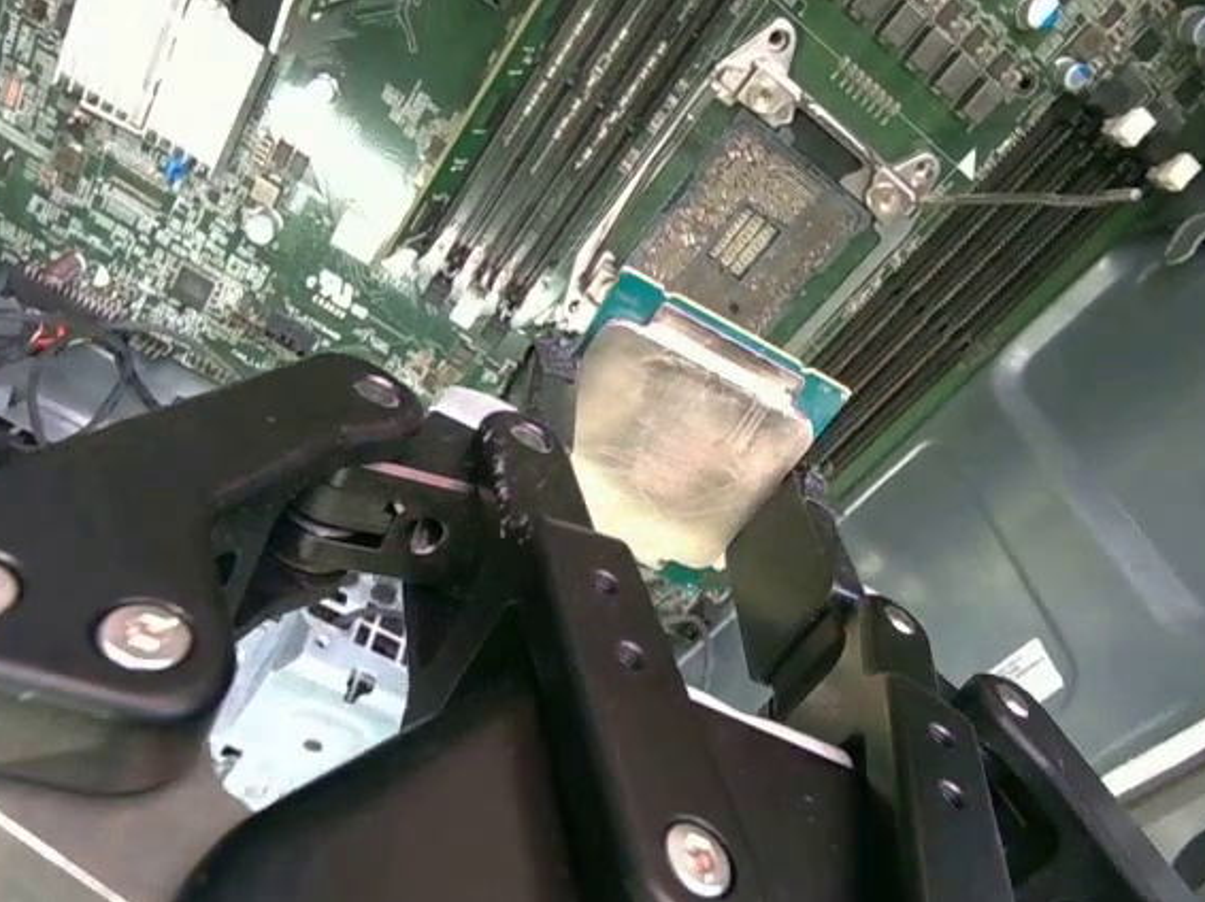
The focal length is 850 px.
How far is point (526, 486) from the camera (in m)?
0.102
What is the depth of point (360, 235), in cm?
25.5
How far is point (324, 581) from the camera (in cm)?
9.9
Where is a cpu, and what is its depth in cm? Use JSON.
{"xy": [682, 428], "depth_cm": 14.4}
